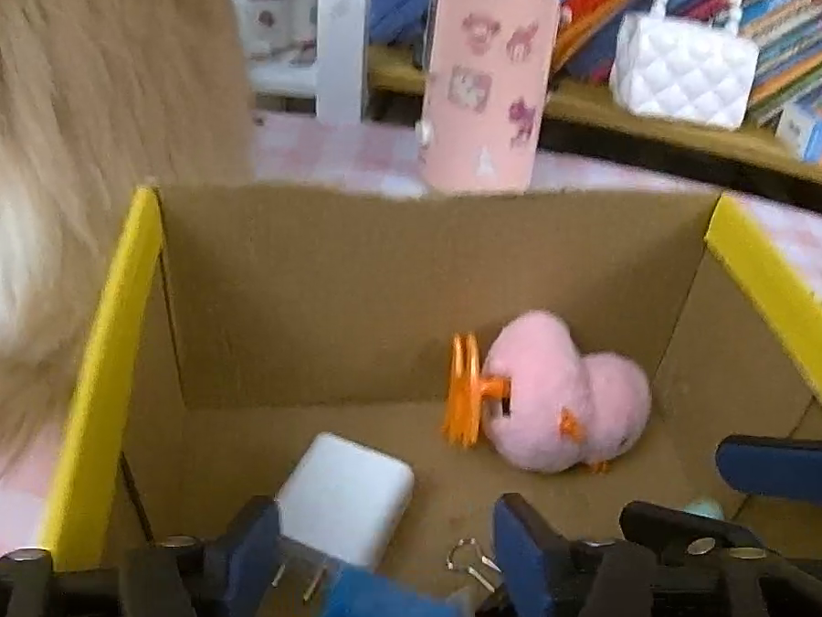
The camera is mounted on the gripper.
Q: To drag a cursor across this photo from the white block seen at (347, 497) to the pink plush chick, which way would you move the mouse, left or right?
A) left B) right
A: B)
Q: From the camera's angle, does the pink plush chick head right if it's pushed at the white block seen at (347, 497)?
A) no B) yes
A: A)
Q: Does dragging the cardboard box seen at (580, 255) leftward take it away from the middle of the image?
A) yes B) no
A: B)
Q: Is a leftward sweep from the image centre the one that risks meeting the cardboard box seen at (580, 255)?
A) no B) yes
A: A)
